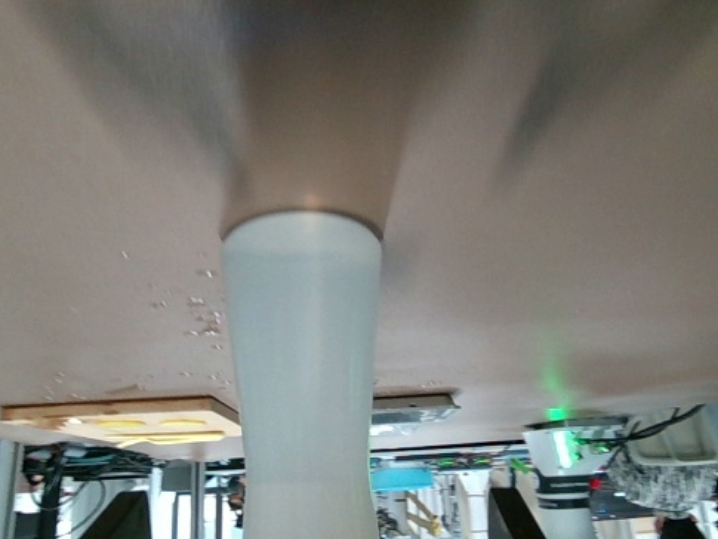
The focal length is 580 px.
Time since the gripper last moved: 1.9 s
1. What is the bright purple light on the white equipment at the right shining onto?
The bright light there is green, not purple, and it casts a glow on the pale surface beside it.
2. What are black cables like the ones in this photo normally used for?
Carrying power or data
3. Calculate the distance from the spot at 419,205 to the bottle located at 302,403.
~3.5 in
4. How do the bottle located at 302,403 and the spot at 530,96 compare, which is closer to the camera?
The spot at 530,96
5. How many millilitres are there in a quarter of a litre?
There are 250 millilitres in a quarter of a litre.
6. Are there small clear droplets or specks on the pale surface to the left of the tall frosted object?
Yes, several small clear droplets or specks are scattered there.
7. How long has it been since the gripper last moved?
It has been 1.9 seconds since the gripper last moved.
